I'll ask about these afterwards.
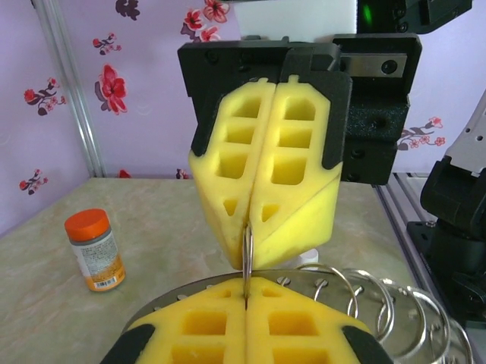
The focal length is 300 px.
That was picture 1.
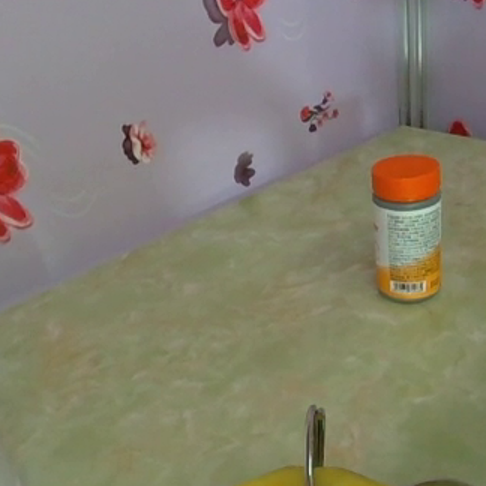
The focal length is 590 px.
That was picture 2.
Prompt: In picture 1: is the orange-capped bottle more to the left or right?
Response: left

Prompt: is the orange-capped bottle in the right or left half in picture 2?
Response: right

